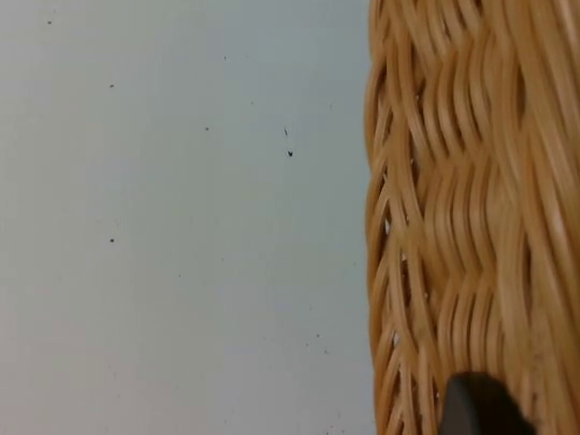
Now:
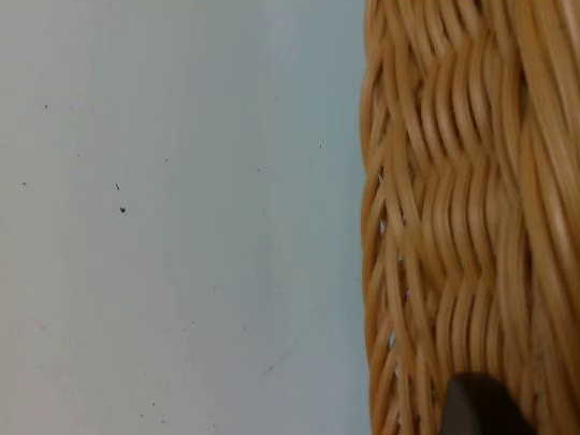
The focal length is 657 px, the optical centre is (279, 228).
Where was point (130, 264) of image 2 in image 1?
[301, 196]
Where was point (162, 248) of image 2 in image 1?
[330, 182]
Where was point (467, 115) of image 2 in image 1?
moved
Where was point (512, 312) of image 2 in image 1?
moved
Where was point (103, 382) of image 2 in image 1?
[278, 302]
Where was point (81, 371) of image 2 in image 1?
[258, 289]
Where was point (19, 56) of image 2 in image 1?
[204, 2]
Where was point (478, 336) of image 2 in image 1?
moved
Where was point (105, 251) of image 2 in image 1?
[279, 183]
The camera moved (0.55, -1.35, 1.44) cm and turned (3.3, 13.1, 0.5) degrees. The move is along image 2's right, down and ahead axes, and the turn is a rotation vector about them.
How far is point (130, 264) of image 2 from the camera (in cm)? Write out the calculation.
Same point in image 1: (301, 196)
Lens distortion: small
Without the rotation = (301, 196) rotated by (-3.3, -13.1, -0.5) degrees = (149, 234)
Parallax in y = 234 - 264 = -30 px
Pixels from centre = 234 - 228 = 6 px
Depth = (focal length × move down - pixels from centre × move ahead) / parallax = (657 × (-1.35) - 6 × 1.44) / (-30) = (-886.95 - 8.64) / (-30) = -895.59 / (-30) = 29.9 cm
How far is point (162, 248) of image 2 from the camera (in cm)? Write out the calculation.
Same point in image 1: (330, 182)
Lens distortion: small
Without the rotation = (330, 182) rotated by (-3.3, -13.1, -0.5) degrees = (179, 220)
Parallax in y = 220 - 248 = -28 px
Pixels from centre = 220 - 228 = -8 px
Depth = (focal length × move down - pixels from centre × move ahead) / parallax = (657 × (-1.35) - (-8) × 1.44) / (-28) = (-886.95 - (-11.52)) / (-28) = -875.43 / (-28) = 31.3 cm
